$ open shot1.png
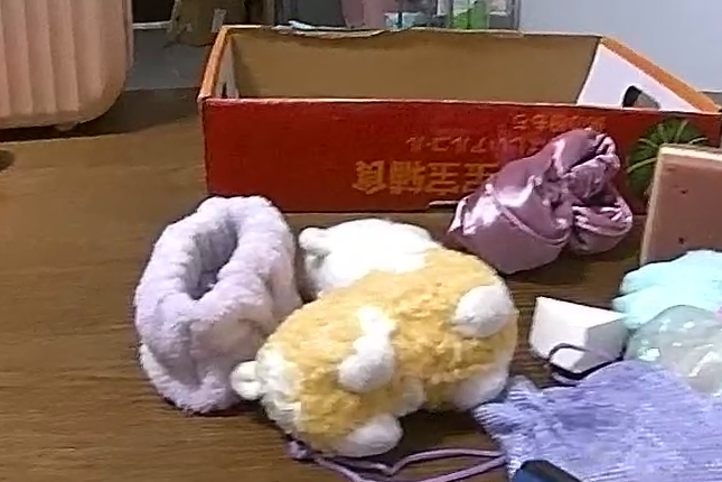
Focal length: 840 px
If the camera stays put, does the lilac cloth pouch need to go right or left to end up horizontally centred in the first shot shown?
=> Left
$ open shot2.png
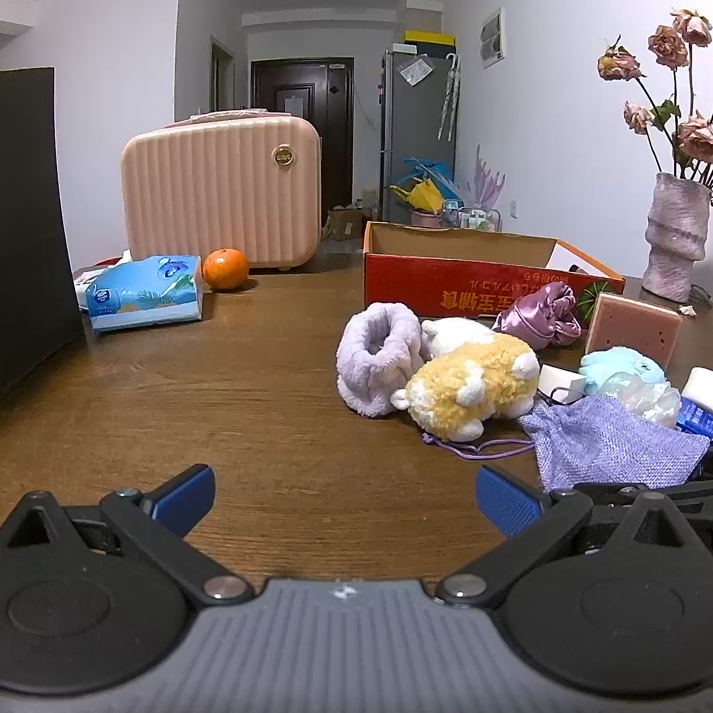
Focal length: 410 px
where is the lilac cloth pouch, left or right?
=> Right
